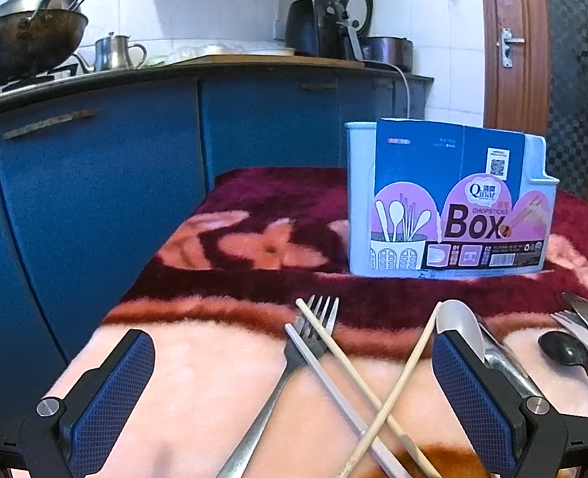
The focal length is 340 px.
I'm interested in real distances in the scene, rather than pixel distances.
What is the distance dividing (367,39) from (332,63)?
637 millimetres

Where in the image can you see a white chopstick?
[342, 403]

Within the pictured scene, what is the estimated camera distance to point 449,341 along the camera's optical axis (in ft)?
0.328

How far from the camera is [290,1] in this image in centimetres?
128.6

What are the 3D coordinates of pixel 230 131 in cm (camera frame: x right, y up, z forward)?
(-12.8, 21.6, 66.5)

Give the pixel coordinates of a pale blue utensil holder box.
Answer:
(449, 199)

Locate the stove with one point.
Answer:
(35, 80)

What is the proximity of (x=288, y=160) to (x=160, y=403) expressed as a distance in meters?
0.724

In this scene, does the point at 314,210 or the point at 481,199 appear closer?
the point at 481,199

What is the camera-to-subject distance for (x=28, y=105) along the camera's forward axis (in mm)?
353

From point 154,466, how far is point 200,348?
8.2 centimetres

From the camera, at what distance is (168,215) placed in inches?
23.83

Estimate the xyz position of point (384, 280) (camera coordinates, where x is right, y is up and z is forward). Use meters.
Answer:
(0.068, -0.032, 0.253)

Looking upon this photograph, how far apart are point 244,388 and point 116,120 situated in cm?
48.1

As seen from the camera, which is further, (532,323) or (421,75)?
(421,75)

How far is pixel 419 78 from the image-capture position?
4.328 ft

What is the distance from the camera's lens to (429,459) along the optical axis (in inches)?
4.75

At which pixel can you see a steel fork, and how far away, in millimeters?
[252,438], 140 millimeters

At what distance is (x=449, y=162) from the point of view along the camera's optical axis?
22.4cm

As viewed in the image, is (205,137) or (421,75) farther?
(421,75)

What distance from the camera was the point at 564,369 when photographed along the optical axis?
149 mm

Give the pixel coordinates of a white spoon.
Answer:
(457, 327)
